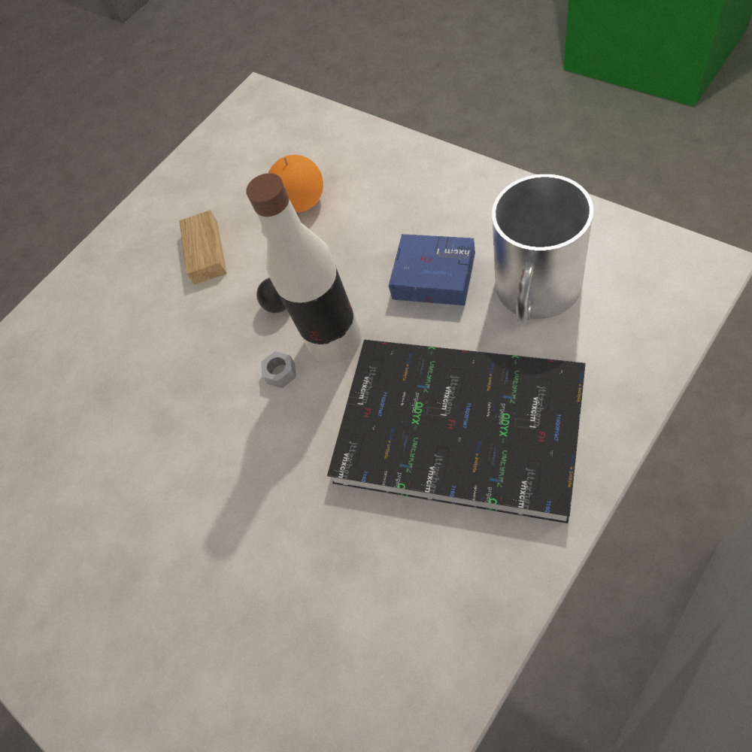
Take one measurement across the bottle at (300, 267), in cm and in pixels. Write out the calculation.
Physical size ≈ 5.8 cm
Opposite edges: (272, 282), (330, 253)
Size in the image = √((330 - 272)² + (282 - 253)²) = 65 px
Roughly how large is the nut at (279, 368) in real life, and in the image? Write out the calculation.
Physical size ≈ 3.5 cm
Opposite edges: (265, 379), (292, 359)
Size in the image = √((292 - 265)² + (379 - 359)²) = 34 px
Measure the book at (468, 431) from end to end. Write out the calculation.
Physical size ≈ 21.9 cm
Opposite edges: (343, 417), (576, 443)
Size in the image = √((576 - 343)² + (443 - 417)²) = 234 px
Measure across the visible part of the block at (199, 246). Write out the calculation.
Physical size ≈ 4.5 cm
Opposite edges: (184, 250), (220, 243)
Size in the image = √((220 - 184)² + (250 - 243)²) = 37 px
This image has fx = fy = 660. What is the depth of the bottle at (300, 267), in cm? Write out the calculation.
Depth = focal length × physical size / size in the image = 660 × 5.8 / 65 = 58.9 cm
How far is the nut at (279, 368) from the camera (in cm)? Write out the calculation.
Depth = focal length × physical size / size in the image = 660 × 3.5 / 34 = 67.9 cm
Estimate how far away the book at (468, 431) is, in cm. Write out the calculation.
Depth = focal length × physical size / size in the image = 660 × 21.9 / 234 = 61.8 cm
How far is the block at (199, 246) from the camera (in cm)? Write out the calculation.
Depth = focal length × physical size / size in the image = 660 × 4.5 / 37 = 80.3 cm
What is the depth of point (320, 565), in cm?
60.5
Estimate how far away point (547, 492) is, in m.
0.576
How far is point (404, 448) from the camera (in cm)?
62.0
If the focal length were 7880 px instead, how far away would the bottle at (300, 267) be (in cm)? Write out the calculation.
Depth = focal length × physical size / size in the image = 7880 × 5.8 / 65 = 703.1 cm
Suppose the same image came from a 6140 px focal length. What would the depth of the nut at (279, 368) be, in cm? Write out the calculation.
Depth = focal length × physical size / size in the image = 6140 × 3.5 / 34 = 632.1 cm
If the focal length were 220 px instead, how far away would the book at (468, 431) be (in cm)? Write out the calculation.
Depth = focal length × physical size / size in the image = 220 × 21.9 / 234 = 20.6 cm
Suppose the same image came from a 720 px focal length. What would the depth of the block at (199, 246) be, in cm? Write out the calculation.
Depth = focal length × physical size / size in the image = 720 × 4.5 / 37 = 87.6 cm
